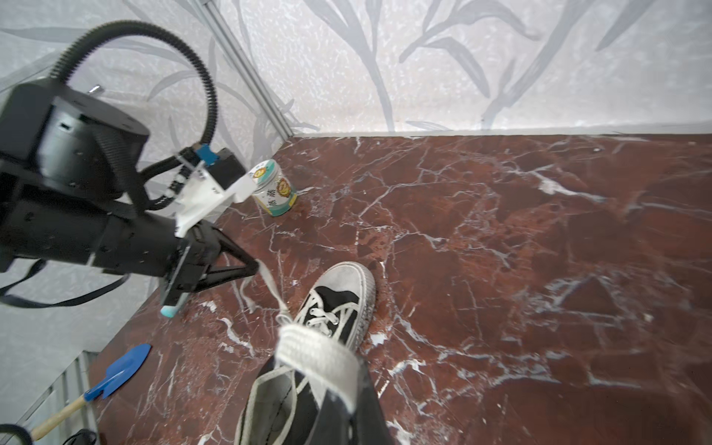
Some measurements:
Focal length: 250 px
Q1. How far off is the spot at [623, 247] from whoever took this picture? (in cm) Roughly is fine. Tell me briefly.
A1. I'd estimate 26 cm.

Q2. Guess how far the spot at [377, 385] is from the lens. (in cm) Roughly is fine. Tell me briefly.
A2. The depth is 28 cm.

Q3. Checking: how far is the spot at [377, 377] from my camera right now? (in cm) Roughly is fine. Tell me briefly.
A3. Around 29 cm.

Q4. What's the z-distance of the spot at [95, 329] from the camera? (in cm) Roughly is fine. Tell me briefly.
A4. Looks like 58 cm.

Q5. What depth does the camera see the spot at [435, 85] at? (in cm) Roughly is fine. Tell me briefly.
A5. It's about 47 cm away.

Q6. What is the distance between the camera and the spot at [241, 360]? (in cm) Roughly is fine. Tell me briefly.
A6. It's 38 cm away.

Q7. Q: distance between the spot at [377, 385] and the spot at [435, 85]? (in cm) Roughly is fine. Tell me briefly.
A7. Roughly 47 cm.

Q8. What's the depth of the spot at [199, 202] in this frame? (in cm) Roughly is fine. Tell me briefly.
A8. I'd say 26 cm.

